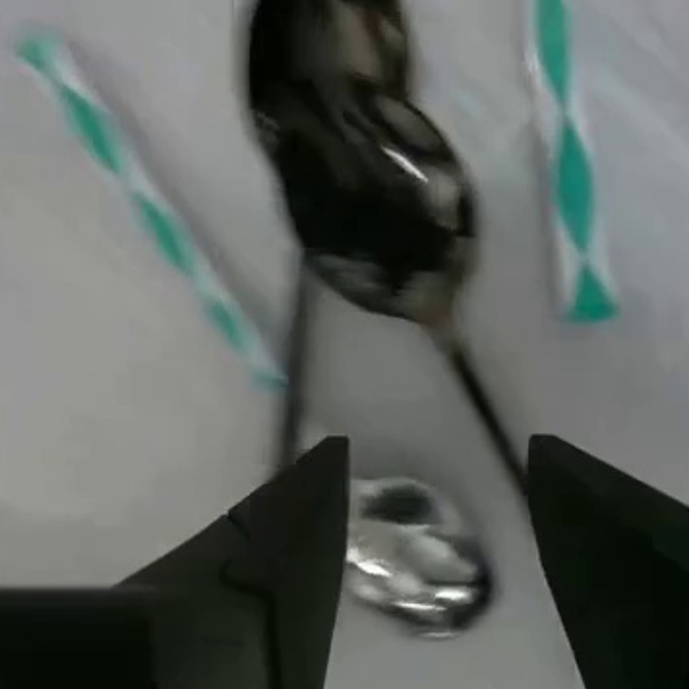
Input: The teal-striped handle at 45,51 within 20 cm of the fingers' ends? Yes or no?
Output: Yes
